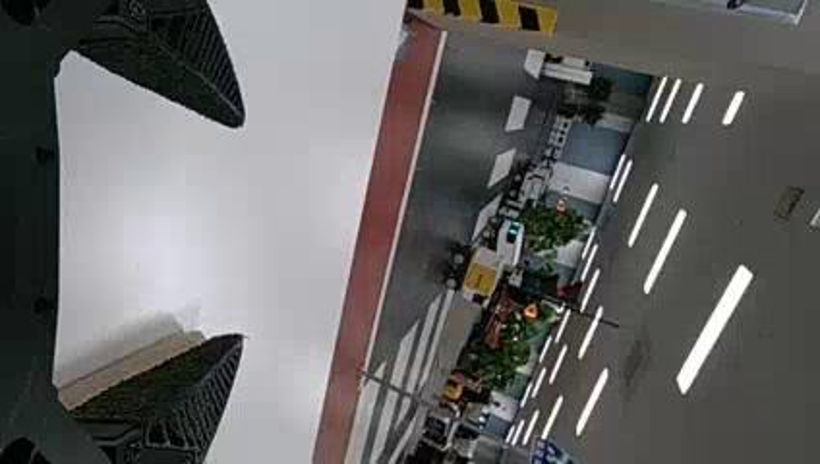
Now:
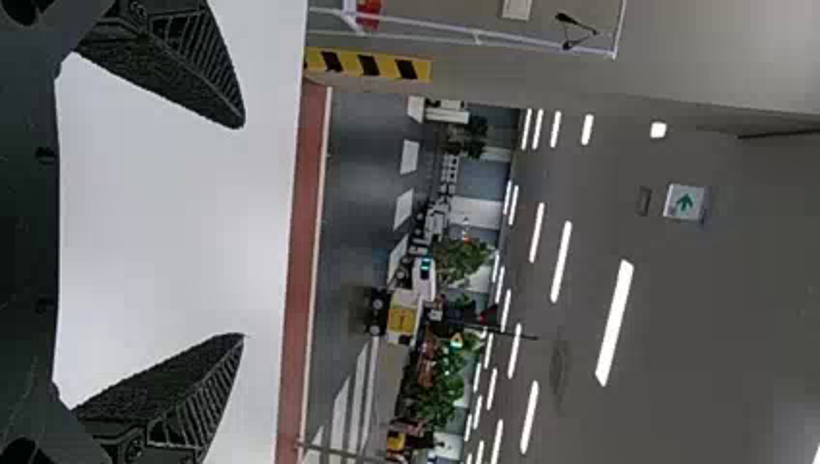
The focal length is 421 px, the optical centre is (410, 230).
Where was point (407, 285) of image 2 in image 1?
[491, 245]
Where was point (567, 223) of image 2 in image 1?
[681, 212]
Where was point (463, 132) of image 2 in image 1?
[582, 94]
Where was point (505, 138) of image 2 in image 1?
[630, 106]
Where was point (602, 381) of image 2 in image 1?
[683, 388]
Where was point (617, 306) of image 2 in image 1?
[721, 314]
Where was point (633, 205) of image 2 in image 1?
[771, 205]
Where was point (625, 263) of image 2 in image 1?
[743, 270]
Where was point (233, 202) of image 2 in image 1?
[310, 149]
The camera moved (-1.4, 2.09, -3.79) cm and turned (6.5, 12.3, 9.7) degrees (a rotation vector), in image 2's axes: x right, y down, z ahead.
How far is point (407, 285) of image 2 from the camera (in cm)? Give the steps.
Match in image 1: (491, 245)
Lens distortion: small
With the camera's turn undone = (491, 245) rotated by (-6.5, -12.3, -9.7) degrees = (406, 286)
Disparity in x = 406 − 407 = -1 px, too small to triangulate
Depth by eye ≈ 773.9 cm
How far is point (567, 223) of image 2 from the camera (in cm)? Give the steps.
Match in image 1: (681, 212)
Lens distortion: small
With the camera's turn undone = (681, 212) rotated by (-6.5, -12.3, -9.7) degrees = (565, 226)
Disparity in y = 226 − 223 = 3 px, too small to triangulate
Depth by eye ≈ 640.1 cm
